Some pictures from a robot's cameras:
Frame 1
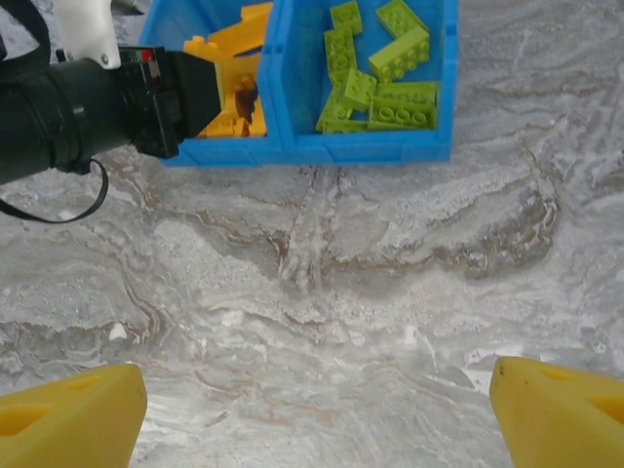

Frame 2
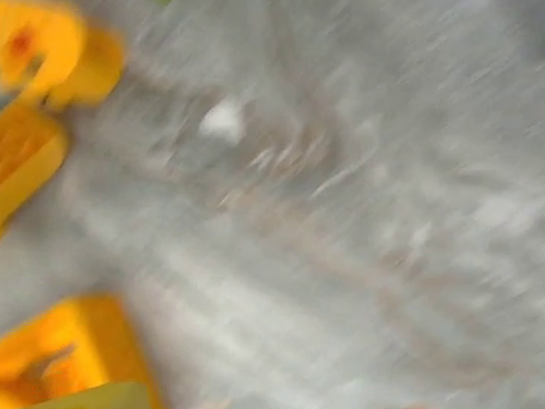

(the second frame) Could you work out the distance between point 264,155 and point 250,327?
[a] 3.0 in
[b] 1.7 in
[a] 3.0 in
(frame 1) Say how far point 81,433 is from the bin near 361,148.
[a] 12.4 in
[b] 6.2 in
[a] 12.4 in
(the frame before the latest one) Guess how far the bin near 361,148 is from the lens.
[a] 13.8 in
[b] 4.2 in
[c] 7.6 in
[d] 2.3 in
[a] 13.8 in
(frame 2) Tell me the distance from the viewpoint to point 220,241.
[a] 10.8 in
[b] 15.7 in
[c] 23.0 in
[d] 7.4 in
[a] 10.8 in
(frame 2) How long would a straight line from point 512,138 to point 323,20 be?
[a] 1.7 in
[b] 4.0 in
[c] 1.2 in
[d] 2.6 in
[b] 4.0 in
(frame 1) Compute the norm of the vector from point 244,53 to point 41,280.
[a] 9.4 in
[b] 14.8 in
[b] 14.8 in
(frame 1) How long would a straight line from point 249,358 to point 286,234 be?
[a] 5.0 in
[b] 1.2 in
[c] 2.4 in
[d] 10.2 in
[a] 5.0 in
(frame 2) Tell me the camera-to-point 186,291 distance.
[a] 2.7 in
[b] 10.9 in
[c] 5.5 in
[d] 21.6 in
[b] 10.9 in
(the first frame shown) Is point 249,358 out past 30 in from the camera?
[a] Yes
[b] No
[b] No
